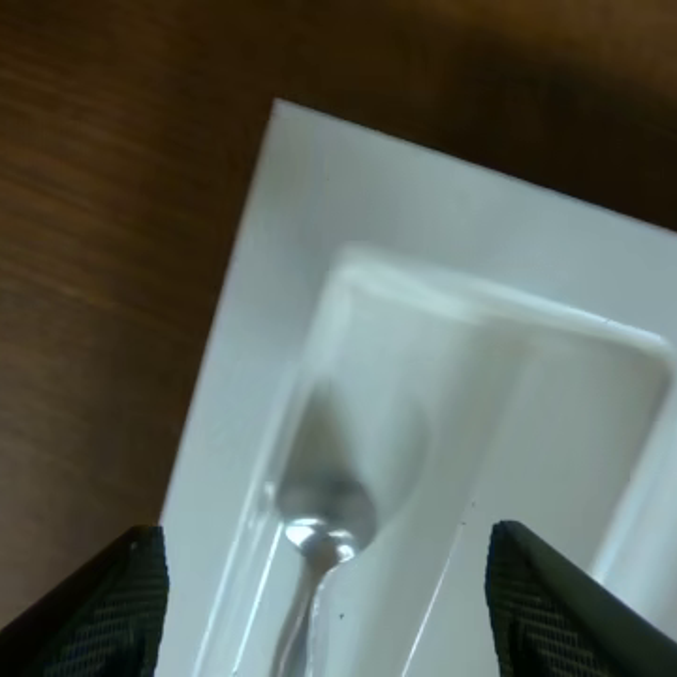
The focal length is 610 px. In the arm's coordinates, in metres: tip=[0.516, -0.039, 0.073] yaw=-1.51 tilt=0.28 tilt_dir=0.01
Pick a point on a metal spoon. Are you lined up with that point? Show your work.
Metal spoon: pixel (326, 508)
Going straight down, the gripper lands at: (324, 414)
Error right in the image ≈ 0.000 m
Error up in the image ≈ -0.028 m
Image right, in the arm's axes = (cos(yaw), sin(yaw)) = (cos(-1.51), sin(-1.51)) = (0.061, -0.998)
Image up, in the arm's axes = (-sin(yaw), cos(yaw)) = (0.998, 0.061)
Move = error right · image right + error up · image up = 0.000 · (0.061, -0.998) + (-0.028) · (0.998, 0.061) = (-0.028, -0.002) m
Goal = tip + move = (0.516, -0.039) + (-0.028, -0.002) = (0.488, -0.041) m
Length of the move = √((-0.028)² + (-0.002)²) = 0.028 m
Lined up (within 0.02 m)? 0.028 ≥ 0.02, so no
